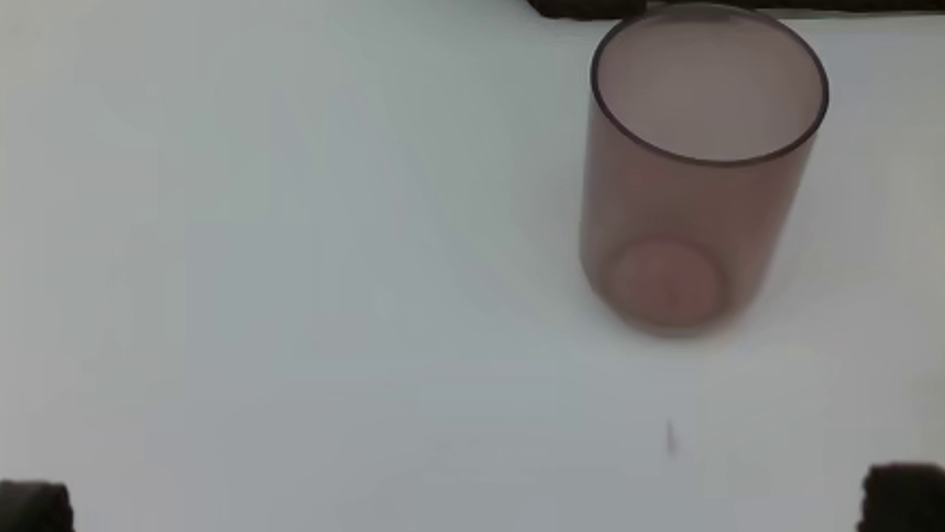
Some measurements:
Panning which way, right or left, would bring the translucent pink cup through the centre of the view before it exits?
right
Is the translucent pink cup closest to the left or right edge of the photo?
right
